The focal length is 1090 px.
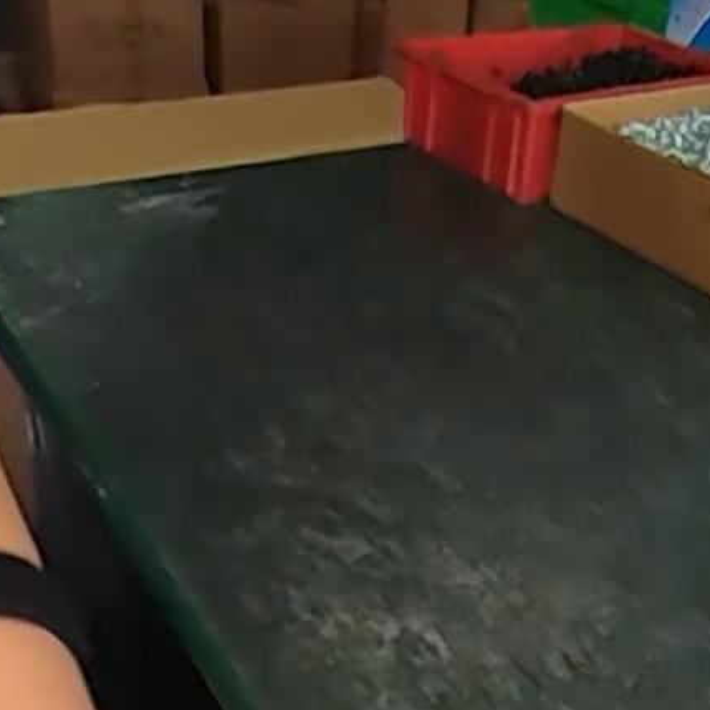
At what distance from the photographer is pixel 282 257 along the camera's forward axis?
526 millimetres

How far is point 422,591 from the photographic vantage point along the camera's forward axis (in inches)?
12.66

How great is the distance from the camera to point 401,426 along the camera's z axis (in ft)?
1.289

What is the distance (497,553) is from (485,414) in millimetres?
79

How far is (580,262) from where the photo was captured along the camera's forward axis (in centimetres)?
54.1

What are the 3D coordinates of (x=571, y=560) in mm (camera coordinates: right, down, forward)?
(68, 64, 334)

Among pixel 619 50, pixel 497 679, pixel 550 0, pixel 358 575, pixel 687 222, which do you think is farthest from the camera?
pixel 550 0

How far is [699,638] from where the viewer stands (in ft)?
1.011

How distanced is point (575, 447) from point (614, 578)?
0.237ft

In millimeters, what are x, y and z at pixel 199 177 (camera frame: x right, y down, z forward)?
(-86, -98, 613)

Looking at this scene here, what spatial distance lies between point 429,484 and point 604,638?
0.085 metres

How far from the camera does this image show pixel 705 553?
0.340 metres

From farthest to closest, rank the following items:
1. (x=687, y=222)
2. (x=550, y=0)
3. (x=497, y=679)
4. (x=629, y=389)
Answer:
(x=550, y=0)
(x=687, y=222)
(x=629, y=389)
(x=497, y=679)

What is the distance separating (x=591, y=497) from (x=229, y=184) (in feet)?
1.035

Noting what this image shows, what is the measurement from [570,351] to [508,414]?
65 mm

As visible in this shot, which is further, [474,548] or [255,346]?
[255,346]

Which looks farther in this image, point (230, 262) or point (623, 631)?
point (230, 262)

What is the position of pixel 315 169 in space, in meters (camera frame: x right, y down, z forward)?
(-0.023, -0.108, 0.640)

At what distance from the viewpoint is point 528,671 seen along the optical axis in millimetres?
295

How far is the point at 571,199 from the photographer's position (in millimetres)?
583

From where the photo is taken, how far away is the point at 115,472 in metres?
0.375

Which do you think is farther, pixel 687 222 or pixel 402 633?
pixel 687 222

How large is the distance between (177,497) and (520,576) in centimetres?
11.4
